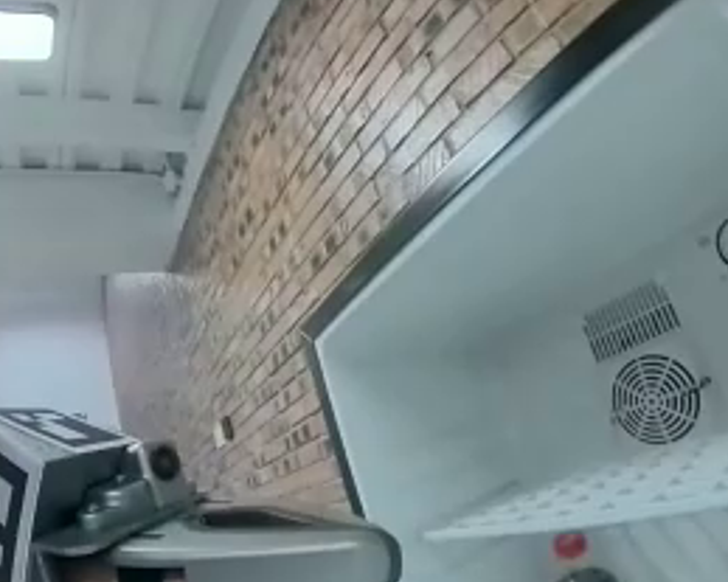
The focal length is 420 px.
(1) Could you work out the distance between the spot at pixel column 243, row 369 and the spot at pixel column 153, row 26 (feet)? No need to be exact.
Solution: 4 feet.
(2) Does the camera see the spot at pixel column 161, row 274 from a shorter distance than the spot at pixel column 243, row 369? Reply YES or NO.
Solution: NO.
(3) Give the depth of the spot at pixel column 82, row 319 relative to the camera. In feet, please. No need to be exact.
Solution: 14 feet.
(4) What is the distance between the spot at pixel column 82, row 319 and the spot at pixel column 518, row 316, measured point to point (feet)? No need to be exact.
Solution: 17 feet.
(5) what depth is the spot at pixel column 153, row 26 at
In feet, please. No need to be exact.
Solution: 5 feet.
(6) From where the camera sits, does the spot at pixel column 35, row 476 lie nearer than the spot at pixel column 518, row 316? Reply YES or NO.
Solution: YES.
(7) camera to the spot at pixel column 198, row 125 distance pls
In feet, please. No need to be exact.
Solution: 6 feet.
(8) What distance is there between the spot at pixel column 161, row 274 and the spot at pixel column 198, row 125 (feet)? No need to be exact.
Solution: 3 feet.
